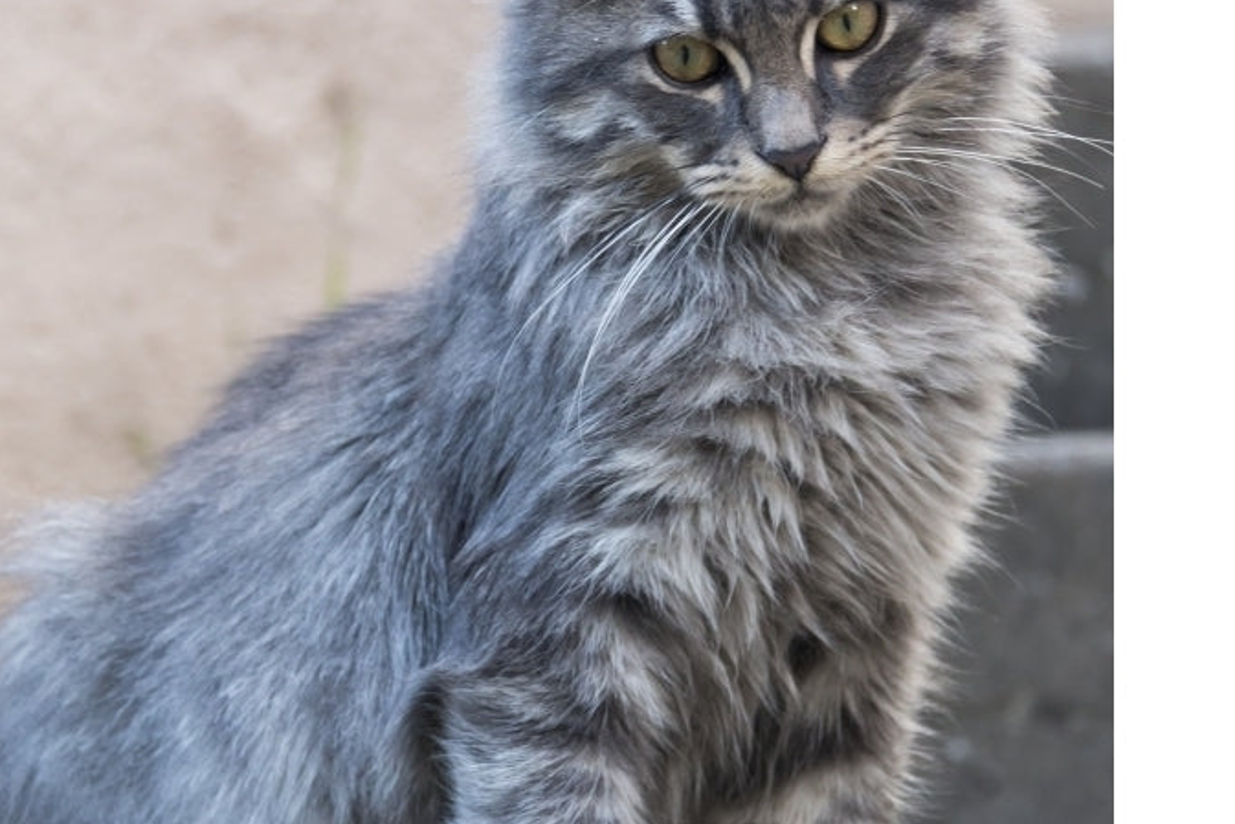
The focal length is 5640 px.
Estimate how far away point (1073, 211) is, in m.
1.873
